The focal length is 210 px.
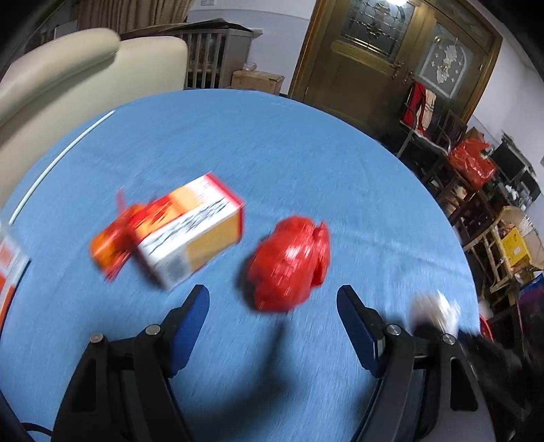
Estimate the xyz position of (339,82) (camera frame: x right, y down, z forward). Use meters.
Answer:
(0.796, -1.726, 1.828)

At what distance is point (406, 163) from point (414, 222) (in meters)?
2.374

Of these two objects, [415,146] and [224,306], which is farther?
[415,146]

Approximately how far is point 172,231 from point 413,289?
0.879 ft

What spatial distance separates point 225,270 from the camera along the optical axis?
18.1 cm

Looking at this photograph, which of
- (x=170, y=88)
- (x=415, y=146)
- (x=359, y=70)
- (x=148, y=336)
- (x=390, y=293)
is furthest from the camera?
(x=415, y=146)

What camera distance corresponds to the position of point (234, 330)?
152 mm

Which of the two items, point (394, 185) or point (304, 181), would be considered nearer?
point (304, 181)

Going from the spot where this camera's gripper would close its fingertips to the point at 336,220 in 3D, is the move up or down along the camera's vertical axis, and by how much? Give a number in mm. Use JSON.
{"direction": "up", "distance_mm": 51}

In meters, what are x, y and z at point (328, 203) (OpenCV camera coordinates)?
(0.076, -0.038, 0.262)

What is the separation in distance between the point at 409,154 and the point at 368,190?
101.08 inches

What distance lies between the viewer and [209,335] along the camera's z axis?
0.477 feet

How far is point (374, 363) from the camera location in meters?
0.063

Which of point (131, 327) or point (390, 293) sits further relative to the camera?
point (390, 293)

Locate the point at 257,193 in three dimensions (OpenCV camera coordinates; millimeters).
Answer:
(-15, -47, 245)

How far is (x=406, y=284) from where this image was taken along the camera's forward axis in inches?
8.33

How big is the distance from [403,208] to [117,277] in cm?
40.7

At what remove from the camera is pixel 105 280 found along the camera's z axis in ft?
0.474

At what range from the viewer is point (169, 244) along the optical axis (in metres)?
0.130

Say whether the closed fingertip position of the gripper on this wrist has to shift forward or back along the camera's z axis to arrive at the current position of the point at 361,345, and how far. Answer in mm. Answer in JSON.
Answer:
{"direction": "back", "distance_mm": 53}

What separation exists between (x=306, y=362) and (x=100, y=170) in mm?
346

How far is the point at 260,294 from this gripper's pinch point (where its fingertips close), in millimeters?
21

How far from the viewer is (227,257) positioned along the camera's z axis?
7.44 inches

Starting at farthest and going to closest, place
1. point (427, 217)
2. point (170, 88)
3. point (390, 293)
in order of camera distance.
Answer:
point (170, 88) > point (427, 217) > point (390, 293)

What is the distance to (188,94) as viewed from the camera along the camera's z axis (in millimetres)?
420

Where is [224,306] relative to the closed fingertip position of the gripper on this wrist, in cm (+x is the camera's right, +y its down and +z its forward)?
(-3.7, 2.6, 3.1)

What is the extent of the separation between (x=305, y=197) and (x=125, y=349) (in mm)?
243
